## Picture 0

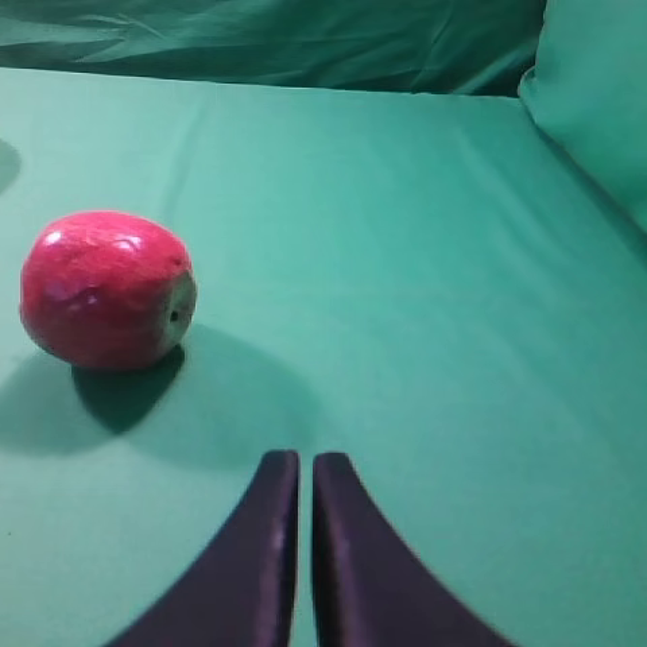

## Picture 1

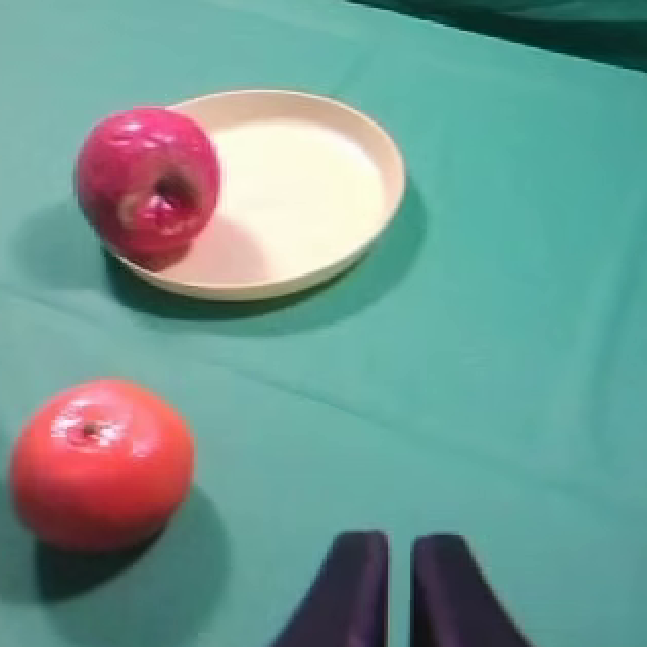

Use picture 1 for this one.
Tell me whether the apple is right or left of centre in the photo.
left
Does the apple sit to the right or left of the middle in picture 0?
left
